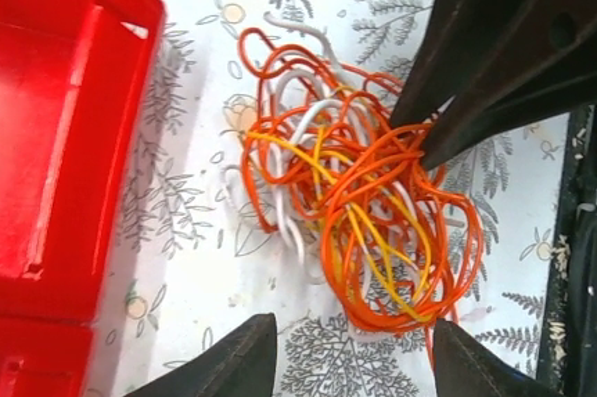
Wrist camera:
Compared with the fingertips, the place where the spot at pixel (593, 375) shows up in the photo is lower.
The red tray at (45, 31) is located 6.9 inches from the end effector's fingertips.
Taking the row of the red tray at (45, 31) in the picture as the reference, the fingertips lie below it.
